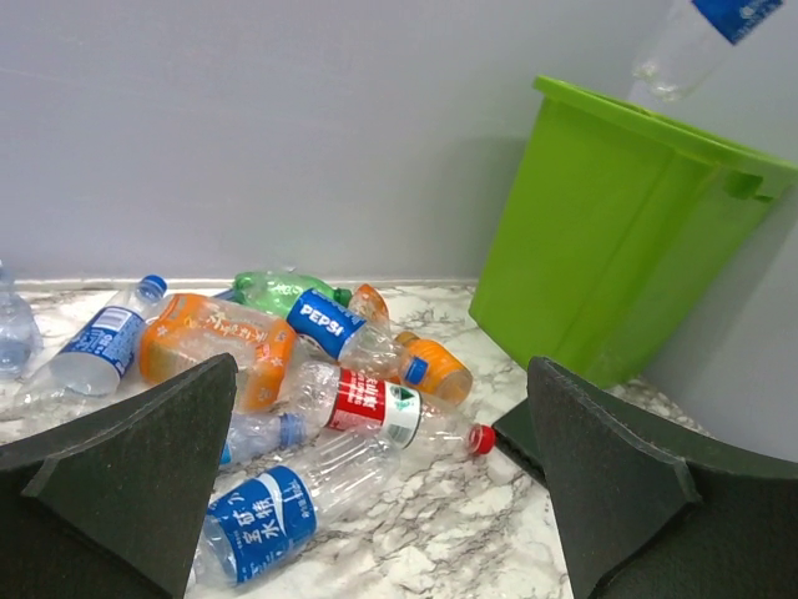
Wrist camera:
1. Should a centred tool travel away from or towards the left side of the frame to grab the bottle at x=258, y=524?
Towards
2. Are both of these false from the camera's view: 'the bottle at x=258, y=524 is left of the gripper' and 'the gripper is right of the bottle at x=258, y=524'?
No
